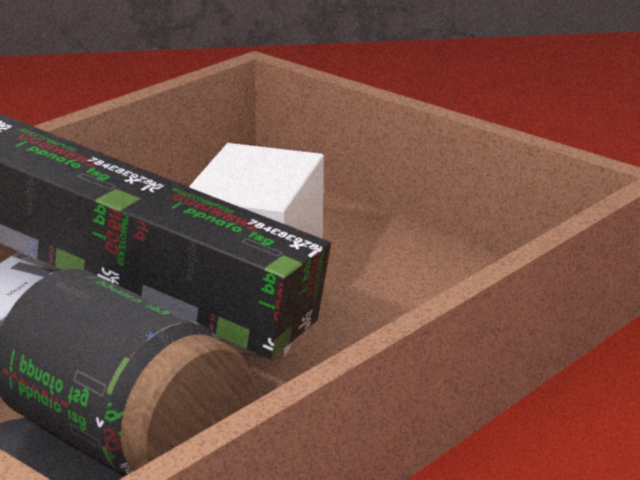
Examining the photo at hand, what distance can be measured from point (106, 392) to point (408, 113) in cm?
32.2

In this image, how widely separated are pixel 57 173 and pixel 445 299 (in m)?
0.192

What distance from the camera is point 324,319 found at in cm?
75.9

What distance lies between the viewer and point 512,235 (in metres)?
0.821

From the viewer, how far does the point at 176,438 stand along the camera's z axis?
0.593 metres

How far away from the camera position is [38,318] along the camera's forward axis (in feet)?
2.031

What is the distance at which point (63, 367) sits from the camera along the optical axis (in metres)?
0.602

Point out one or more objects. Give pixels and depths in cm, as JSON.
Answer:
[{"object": "jar", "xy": [115, 369], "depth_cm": 58.7}]

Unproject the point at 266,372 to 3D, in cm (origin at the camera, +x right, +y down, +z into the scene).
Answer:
(-2.6, 6.5, 71.1)

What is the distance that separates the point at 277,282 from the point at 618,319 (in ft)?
0.721

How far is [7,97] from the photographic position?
3.478 ft

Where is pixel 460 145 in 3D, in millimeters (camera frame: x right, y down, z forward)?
(80, -54, 824)

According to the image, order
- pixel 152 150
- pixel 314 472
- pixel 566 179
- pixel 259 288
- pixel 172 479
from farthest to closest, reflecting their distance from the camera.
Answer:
pixel 152 150 > pixel 566 179 > pixel 259 288 > pixel 314 472 > pixel 172 479

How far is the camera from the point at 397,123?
851mm

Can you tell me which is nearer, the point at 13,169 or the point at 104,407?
the point at 104,407

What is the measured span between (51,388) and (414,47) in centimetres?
63.8

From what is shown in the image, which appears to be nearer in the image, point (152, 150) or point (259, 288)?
point (259, 288)

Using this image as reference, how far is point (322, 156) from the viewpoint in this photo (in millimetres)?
747
